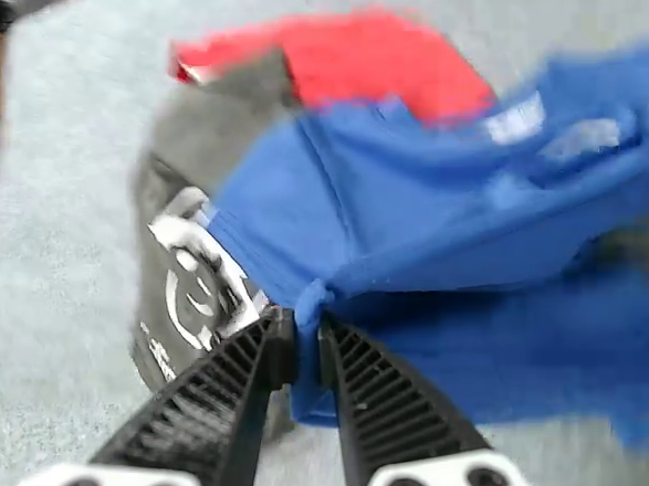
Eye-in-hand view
| depth gap the spot at pixel (16, 94) vs the dark grey printed shirt located at (189, 276) | 21.7 centimetres |
| the spot at pixel (13, 254) depth value | 48.7 centimetres |
| sensor-to-spot at pixel (545, 1) distance | 33.0 centimetres |
| 3D distance between the dark grey printed shirt located at (189, 276) and the spot at pixel (16, 94) | 38.0 centimetres |
